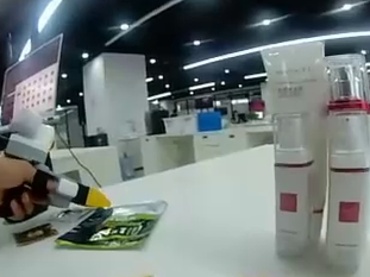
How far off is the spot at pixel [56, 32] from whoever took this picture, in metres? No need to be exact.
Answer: around 3.68m
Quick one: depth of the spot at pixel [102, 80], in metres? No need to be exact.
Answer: around 4.67m
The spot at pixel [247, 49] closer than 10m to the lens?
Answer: yes
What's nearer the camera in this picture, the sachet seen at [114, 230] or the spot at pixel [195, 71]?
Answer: the sachet seen at [114, 230]
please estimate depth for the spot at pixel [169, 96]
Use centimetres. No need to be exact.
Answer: around 559cm
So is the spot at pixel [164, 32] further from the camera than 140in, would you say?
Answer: yes
